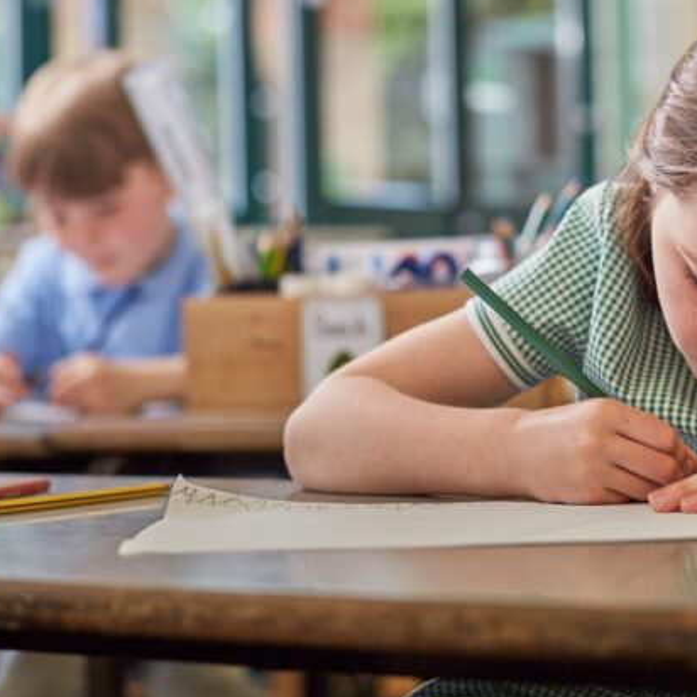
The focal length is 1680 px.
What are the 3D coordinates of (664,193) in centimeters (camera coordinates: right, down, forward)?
(21, -10, 112)

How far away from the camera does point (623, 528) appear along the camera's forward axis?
89cm

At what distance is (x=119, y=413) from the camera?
2.18 m

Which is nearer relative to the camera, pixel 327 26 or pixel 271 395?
pixel 271 395

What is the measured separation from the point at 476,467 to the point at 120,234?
1512 millimetres

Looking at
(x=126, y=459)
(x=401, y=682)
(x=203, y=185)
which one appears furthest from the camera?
(x=401, y=682)

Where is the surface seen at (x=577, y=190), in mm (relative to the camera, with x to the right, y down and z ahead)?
(259, -179, 1906)

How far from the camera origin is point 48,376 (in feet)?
8.72

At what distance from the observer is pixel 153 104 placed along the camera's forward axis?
234 centimetres

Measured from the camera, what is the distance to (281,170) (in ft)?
16.5

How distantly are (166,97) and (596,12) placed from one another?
465cm

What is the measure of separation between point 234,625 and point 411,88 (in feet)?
16.9

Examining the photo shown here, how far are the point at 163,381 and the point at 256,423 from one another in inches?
17.3

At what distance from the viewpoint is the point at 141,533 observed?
91cm

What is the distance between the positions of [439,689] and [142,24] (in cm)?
364

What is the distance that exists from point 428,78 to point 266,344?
3.86 metres

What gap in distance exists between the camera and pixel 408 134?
5.74 metres

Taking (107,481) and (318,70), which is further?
(318,70)

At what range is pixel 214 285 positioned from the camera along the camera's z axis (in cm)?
227

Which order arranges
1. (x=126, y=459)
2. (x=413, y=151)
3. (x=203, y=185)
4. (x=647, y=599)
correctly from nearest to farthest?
(x=647, y=599), (x=126, y=459), (x=203, y=185), (x=413, y=151)

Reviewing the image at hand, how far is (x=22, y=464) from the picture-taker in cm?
195

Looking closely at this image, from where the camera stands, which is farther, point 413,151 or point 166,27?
point 413,151

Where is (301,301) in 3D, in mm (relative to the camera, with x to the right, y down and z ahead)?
(-57, -57, 2071)
